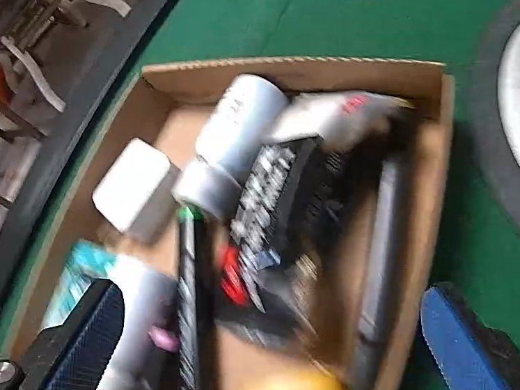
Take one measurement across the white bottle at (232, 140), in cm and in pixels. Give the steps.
Real size ≈ 7.2 cm
Opposite edges: (200, 208), (263, 79)
Size in pixels = sqrt((263 - 200)^2 + (208 - 79)^2) = 144 px
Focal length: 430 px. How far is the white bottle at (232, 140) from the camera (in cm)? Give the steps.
Distance = focal length * real size / size in pixels = 430 * 7.2 / 144 = 21.5 cm
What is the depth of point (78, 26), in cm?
226.3
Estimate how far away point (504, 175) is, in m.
0.176
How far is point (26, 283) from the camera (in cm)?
26.9
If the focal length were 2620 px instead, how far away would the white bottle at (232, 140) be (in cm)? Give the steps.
Distance = focal length * real size / size in pixels = 2620 * 7.2 / 144 = 131.0 cm
